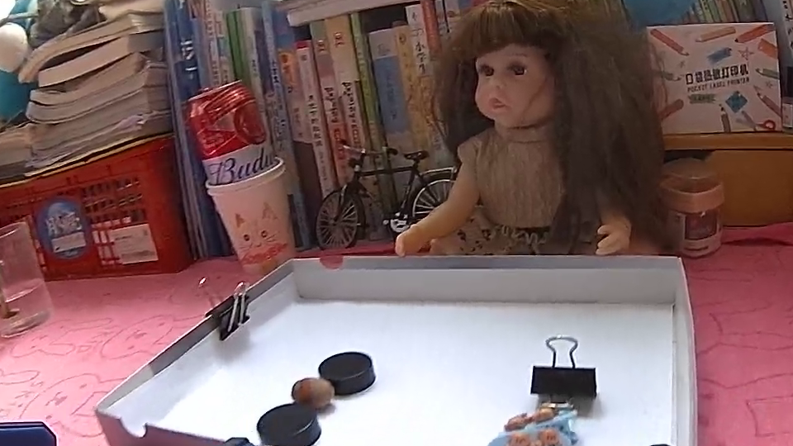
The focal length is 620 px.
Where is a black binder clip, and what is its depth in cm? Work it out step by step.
Pixel: (556, 384)
Edges: (533, 368), (594, 368)
Span in the image = 594 - 533 = 61 px
Physical span ~ 3.2 cm
Depth = focal length * physical span / span in the image = 620 * 3.2 / 61 = 32.5 cm
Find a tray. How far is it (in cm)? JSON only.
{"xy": [455, 335], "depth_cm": 40.5}
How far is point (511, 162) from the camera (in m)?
0.471
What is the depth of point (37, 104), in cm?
58.4
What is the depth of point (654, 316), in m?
0.390
